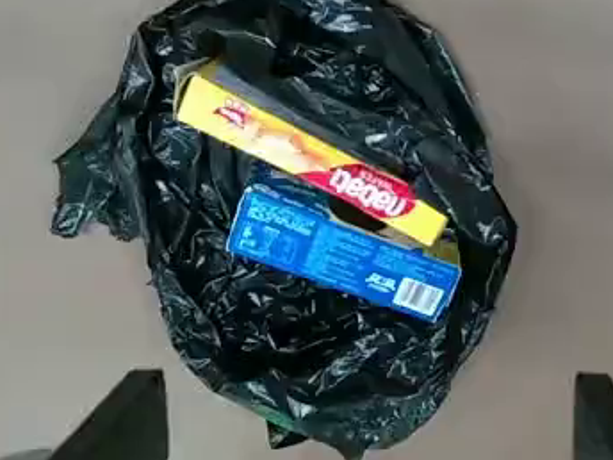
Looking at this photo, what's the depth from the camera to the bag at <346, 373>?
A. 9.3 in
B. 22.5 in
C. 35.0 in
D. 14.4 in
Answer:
B
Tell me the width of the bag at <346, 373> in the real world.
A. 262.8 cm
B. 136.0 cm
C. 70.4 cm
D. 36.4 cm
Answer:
D
